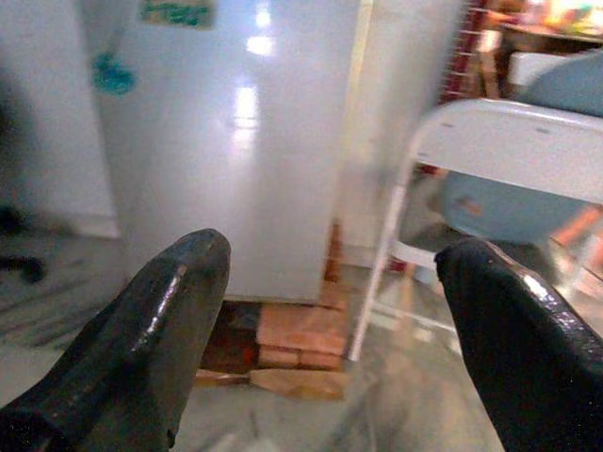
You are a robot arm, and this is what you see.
Of the spot at (369, 361) and the spot at (450, 69), which one is farther from the camera? Answer: the spot at (369, 361)
dist the spot at (191, 338) to the spot at (369, 361)? Roughly is fine. Answer: 1078 millimetres
Between the spot at (380, 373) and the spot at (211, 262), how far is it? Roughly is fine. Answer: 1057 millimetres
Say which is nearer to the lens: the spot at (380, 373) or the spot at (209, 295). Answer: the spot at (209, 295)
What distance separates the spot at (174, 326) from the camera? Roughly is fine. Answer: 68 millimetres
distance camera the spot at (211, 262)
Roughly is fine. Answer: 87 millimetres
